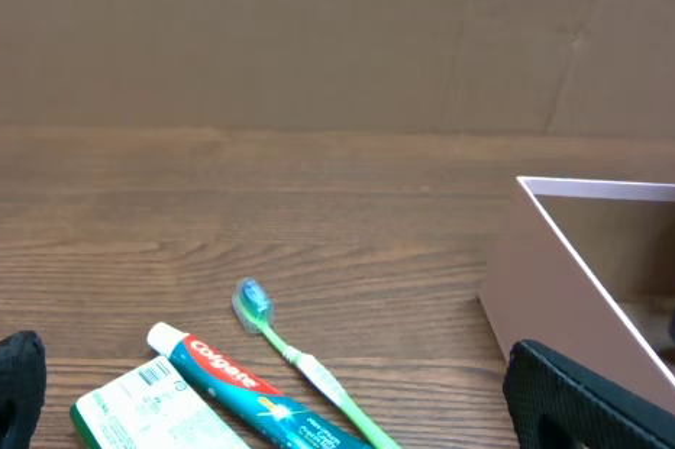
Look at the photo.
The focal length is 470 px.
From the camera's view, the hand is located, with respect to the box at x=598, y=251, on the left.
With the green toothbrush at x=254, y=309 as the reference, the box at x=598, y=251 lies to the right in the picture.
